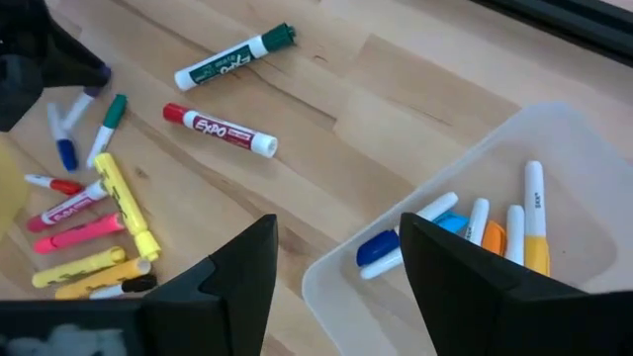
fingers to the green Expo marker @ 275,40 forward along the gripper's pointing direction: 0.200m
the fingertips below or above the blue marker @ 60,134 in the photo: below
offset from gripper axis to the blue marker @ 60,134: 0.302m left / 0.028m down
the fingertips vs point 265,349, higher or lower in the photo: higher
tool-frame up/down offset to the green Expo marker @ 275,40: 0.069m up
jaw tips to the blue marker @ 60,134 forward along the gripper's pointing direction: 0.263m
